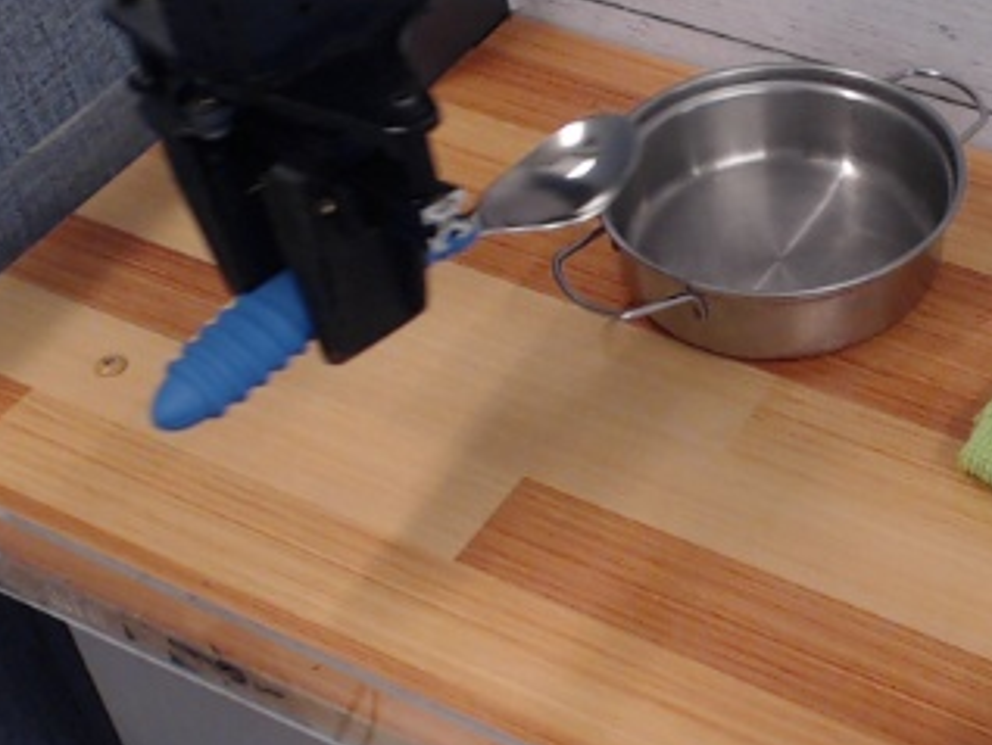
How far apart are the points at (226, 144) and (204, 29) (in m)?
0.038
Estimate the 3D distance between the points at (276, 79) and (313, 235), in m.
0.031
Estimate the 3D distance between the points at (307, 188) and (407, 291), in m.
0.045
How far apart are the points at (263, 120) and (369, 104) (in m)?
0.049
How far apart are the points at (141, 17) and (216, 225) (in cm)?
4.5
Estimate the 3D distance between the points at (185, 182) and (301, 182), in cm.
4.8
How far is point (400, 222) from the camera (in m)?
0.368
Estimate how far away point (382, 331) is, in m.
0.407
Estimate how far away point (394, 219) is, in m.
0.369
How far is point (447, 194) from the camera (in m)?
0.364
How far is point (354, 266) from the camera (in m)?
0.394
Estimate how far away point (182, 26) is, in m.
0.371
